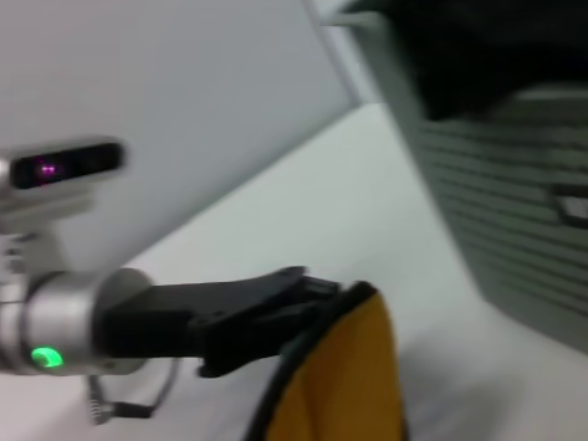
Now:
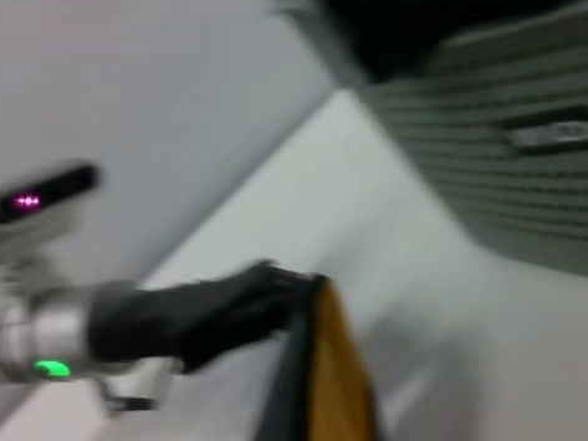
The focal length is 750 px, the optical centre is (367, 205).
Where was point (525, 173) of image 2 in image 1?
[567, 243]
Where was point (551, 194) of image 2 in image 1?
out of view
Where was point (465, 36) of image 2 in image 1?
[542, 92]
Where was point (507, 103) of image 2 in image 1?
[567, 169]
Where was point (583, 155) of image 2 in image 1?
out of view
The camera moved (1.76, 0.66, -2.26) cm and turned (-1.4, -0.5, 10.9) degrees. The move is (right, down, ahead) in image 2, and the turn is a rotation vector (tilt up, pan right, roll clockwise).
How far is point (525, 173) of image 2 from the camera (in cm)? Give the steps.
Match in image 1: (567, 243)
Lens distortion: small
Without the rotation = (567, 243) rotated by (1.4, 0.5, -10.9) degrees = (576, 186)
Disparity in x = 576 - 525 = 51 px
Pixels from centre = 576 - 367 = 209 px
Depth = (focal length * move right - pixels from centre * move ahead) / disparity = (750 * 1.76 - 209 * (-2.26)) / 51 = (1320 - (-472.34)) / 51 = 1792.34 / 51 = 35.1 cm
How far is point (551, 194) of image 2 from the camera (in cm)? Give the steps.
Match in image 1: out of view, so can't triangulate
Estimated depth ≈ 35.4 cm
